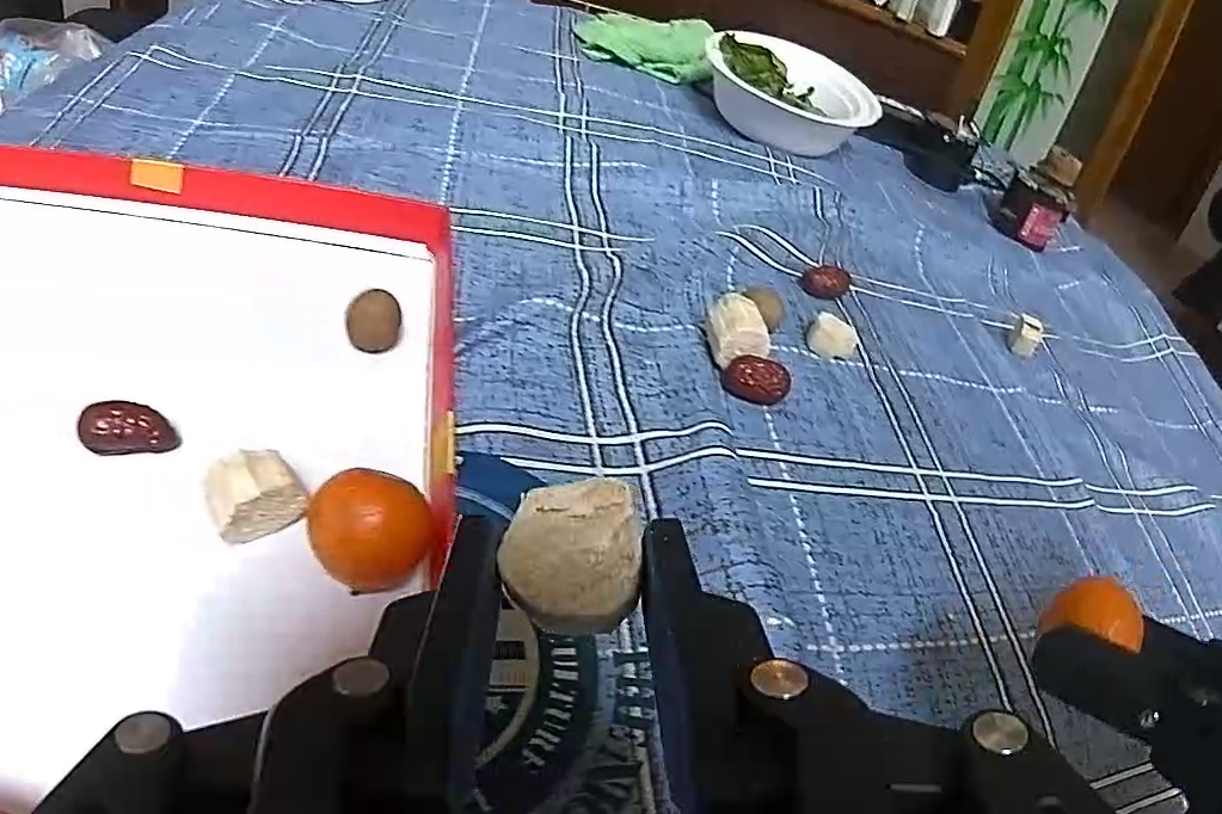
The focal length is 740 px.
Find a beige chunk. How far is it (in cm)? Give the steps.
Pixel: (570, 553)
Edge pixels: (497, 555), (640, 555)
Size in pixels = 640 − 497 = 143 px
Physical size ≈ 2.2 cm
Distance = focal length × physical size / size in pixels = 740 × 2.2 / 143 = 11.4 cm
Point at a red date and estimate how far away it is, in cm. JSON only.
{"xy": [128, 427], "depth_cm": 18.2}
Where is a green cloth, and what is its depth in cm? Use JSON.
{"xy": [651, 39], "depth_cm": 58.9}
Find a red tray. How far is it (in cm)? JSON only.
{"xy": [197, 180], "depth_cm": 26.8}
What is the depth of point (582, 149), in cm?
41.8
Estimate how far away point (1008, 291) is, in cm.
43.2
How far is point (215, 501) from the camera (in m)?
0.17
